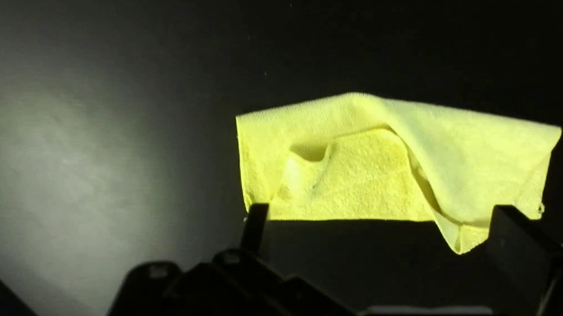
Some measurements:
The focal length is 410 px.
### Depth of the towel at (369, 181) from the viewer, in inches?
18.8in from the camera.

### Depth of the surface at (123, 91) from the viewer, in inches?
17.7in from the camera.

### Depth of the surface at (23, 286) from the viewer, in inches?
20.9in from the camera.

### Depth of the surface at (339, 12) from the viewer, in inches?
16.6in from the camera.

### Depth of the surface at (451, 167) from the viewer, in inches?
18.2in from the camera.

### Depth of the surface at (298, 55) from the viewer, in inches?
17.2in from the camera.

